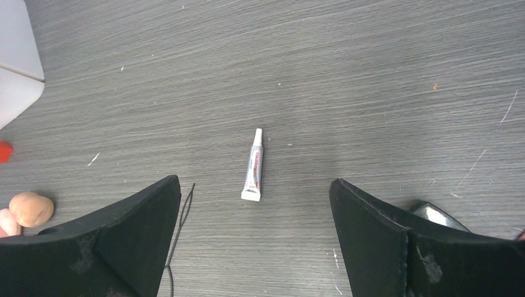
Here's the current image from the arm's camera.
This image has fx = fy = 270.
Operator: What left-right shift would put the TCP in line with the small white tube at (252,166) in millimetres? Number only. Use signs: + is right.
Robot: -3
